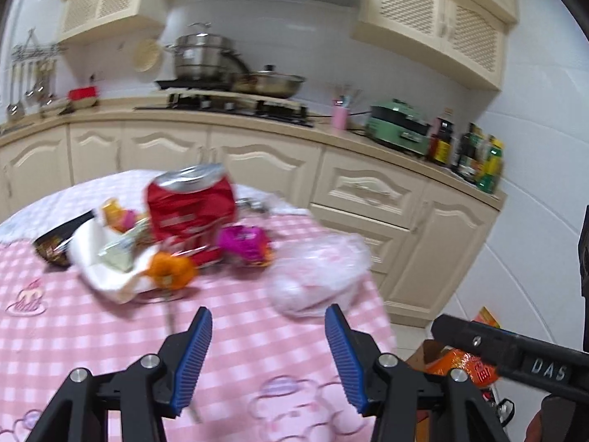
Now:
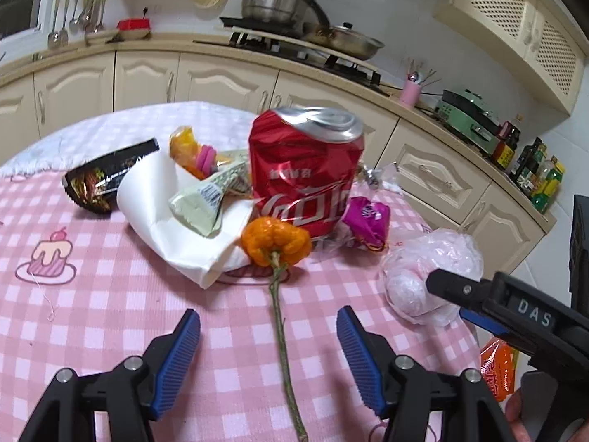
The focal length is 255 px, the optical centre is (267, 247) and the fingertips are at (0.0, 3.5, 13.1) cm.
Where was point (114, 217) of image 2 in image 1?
[70, 269]
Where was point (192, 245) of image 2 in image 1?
[112, 278]
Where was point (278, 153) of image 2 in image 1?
[163, 208]
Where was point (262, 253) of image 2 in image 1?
[159, 278]
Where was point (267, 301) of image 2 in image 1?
[169, 311]
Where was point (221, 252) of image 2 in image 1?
[128, 279]
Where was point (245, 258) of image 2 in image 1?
[151, 284]
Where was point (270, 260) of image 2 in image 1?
[162, 282]
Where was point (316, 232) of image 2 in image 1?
[205, 259]
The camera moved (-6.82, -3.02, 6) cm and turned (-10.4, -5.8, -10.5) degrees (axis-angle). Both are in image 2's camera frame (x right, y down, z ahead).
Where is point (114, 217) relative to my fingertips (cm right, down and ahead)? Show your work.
In image 1: (70, 269)
Lens distortion: large, but it mostly cancels out here
Corrected for the turn = (70, 269) rotated by (10.4, 5.8, 10.5) degrees = (110, 191)
Shift in y = 191 - 217 = -26 px
Pixels from centre = 191 - 247 = -56 px
Depth = (focal length * move down - pixels from centre * move ahead) / shift = (255 * (-3.02) - (-56) * 6) / (-26) = (-770.1 - (-336)) / (-26) = -434.1 / (-26) = 16.7 cm
Right of the camera ≈ -11.6 cm
Down from the camera ≈ -2.3 cm
Offset = (right, down, depth) - fingertips = (-11.6, -2.3, 16.7) - (0.0, 3.5, 13.1) = (-11.6, -5.8, 3.6) cm
Would closing now pinch that exact spot? no
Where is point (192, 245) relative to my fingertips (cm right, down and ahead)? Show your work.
In image 1: (112, 278)
Lens distortion: too large to triangulate
Depth ≈ 14.0 cm
Right of the camera = (x - centre x) * depth / focal length = (192 - 267) * 14.0 / 255 = -4.1 cm
Down from the camera = (y - centre y) * depth / focal length = (245 - 247) * 14.0 / 255 = -0.1 cm
Offset = (right, down, depth) - fingertips = (-4.1, -0.1, 14.0) - (0.0, 3.5, 13.1) = (-4.1, -3.6, 0.9) cm
Would closing now pinch that exact spot? no
